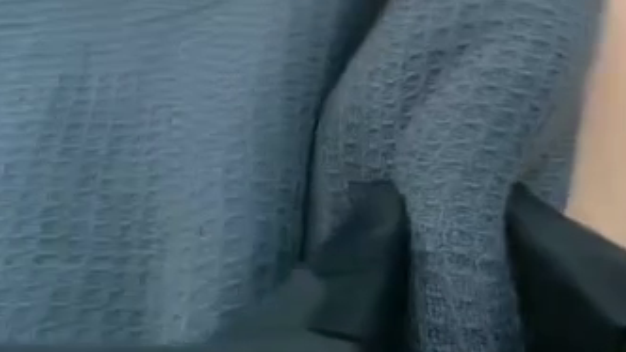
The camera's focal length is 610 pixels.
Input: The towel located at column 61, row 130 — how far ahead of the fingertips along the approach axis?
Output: approx. 1.0 in
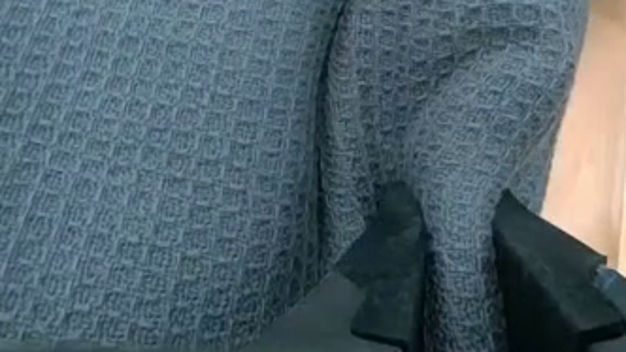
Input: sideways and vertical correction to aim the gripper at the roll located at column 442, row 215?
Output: left: 0.1 in; up: 0.4 in
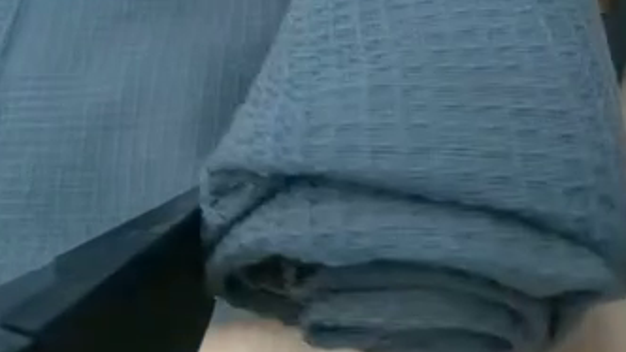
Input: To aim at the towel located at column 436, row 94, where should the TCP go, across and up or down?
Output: left: 0.1 in; up: 1.1 in
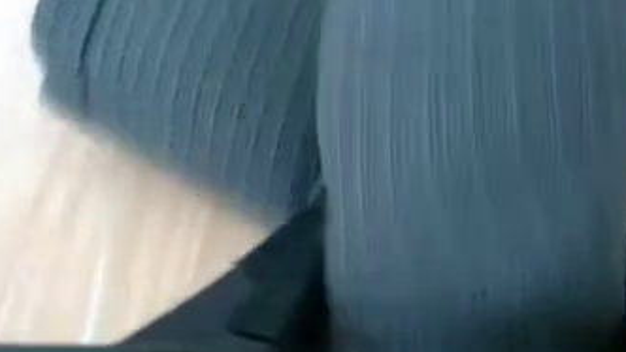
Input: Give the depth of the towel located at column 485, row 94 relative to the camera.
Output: approx. 2.9 in
